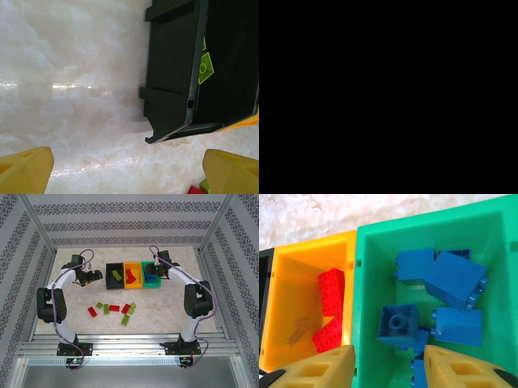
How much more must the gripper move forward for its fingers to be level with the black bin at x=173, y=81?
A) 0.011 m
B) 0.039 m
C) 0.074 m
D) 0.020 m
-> C) 0.074 m
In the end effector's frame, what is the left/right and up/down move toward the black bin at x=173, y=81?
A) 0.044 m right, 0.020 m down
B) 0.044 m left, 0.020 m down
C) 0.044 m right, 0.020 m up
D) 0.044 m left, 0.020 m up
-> C) 0.044 m right, 0.020 m up
